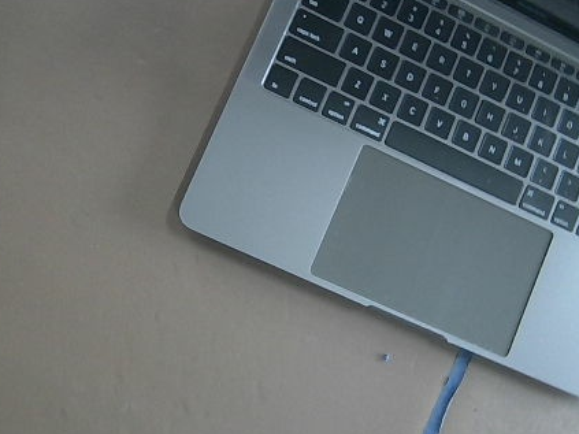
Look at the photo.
Is the spot at pixel (567, 358) less than 30 cm out from the lens?
A) No
B) Yes
A
Let me know the depth of the spot at pixel (472, 407).
A) 19.1 cm
B) 40.9 cm
C) 4.1 cm
D) 8.9 cm
B
How far is the spot at pixel (271, 241) away from the spot at pixel (472, 407)?
A) 5.6 cm
B) 9.6 cm
C) 16.5 cm
D) 28.3 cm
C
Estimate the camera's range to the spot at pixel (399, 164).
A) 67.9 cm
B) 117.6 cm
C) 39.2 cm
D) 203.7 cm
C
